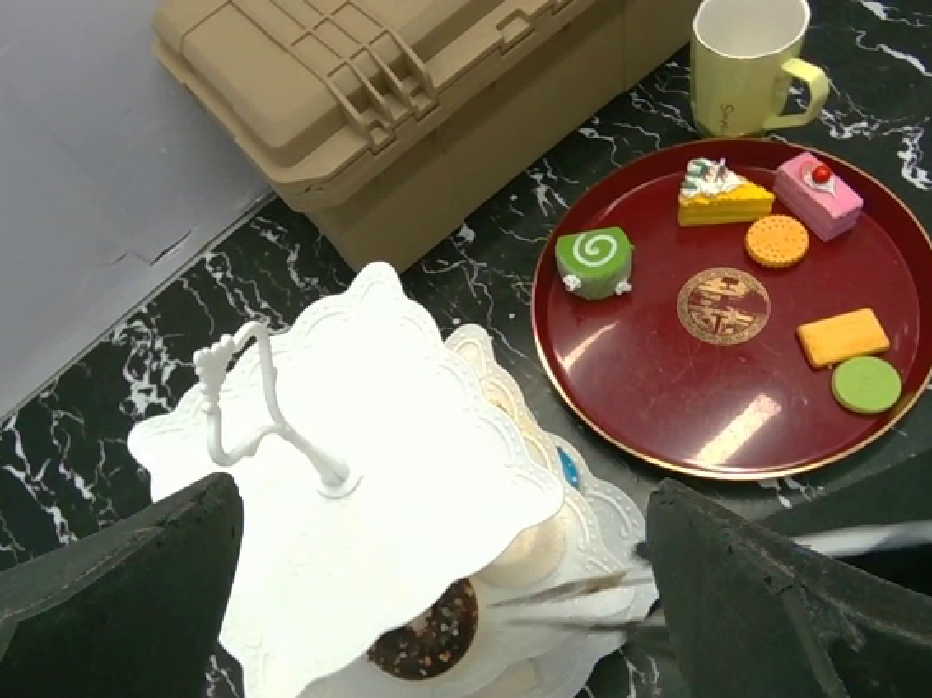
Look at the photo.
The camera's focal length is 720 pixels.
Which side of the green disc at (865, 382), right or left in the image, would need padding to protect it from a sideways knock against the yellow cake at (720, 198)?
=> Left
Which side of the green disc would I tap, right or left as seen in the image, to move it farther from the yellow cake at (720, 198)?
=> Left
Trimming the image upward from its lower edge, which of the pink cake at (822, 201) or the green disc is the first to be trimmed off?
=> The green disc
